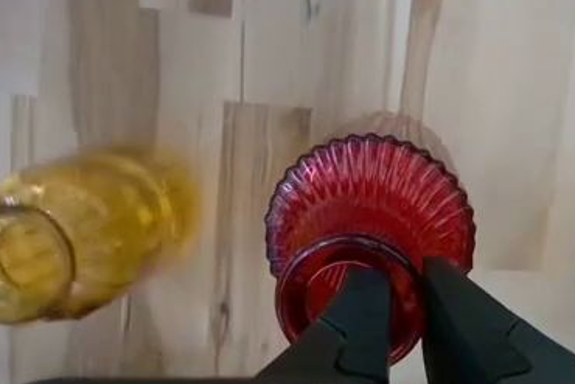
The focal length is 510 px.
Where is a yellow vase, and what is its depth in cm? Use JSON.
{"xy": [78, 224], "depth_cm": 15.7}
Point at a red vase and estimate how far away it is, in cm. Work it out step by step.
Pixel: (369, 210)
Edge pixels: (269, 211), (471, 255)
Size in the image = √((471 - 269)² + (255 - 211)²) = 207 px
True size ≈ 5.5 cm
Distance = focal length × true size / size in the image = 510 × 5.5 / 207 = 13.6 cm
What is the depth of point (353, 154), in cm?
13.2
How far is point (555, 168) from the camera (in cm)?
27.1
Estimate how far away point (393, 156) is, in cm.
13.1
